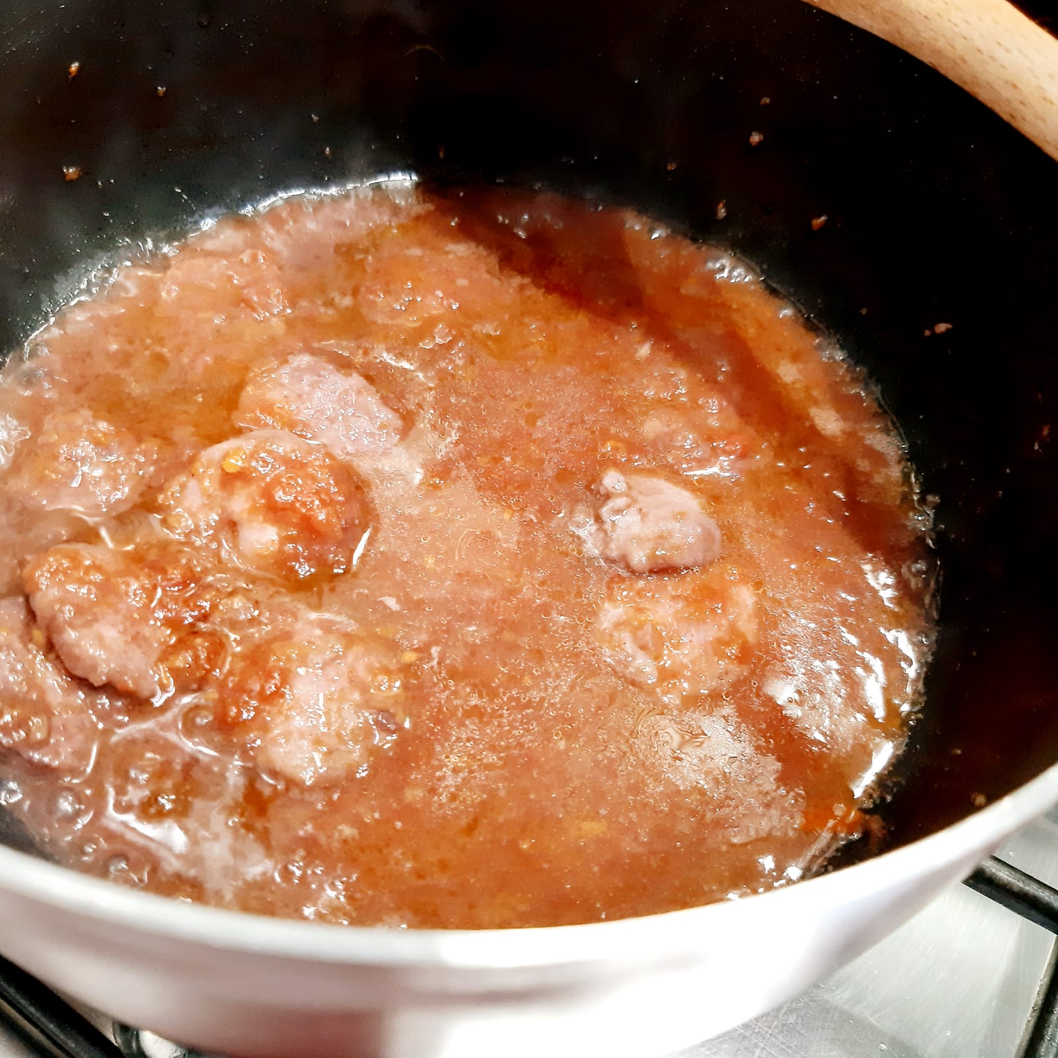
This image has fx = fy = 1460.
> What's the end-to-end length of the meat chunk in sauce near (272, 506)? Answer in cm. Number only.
4.8
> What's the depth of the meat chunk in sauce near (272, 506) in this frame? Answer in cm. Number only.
34.4
